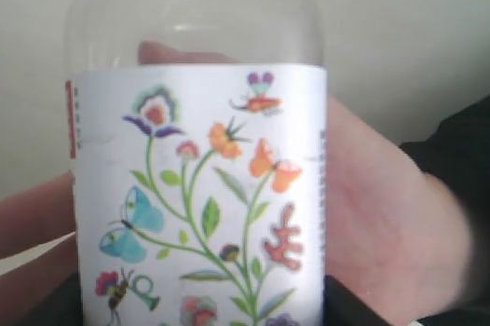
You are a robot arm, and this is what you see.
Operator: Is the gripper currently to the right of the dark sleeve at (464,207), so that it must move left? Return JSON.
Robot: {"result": false}
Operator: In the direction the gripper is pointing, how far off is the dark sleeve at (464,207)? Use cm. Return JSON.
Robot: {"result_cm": 6.0}
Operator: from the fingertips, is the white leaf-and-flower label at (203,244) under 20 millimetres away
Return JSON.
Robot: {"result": false}
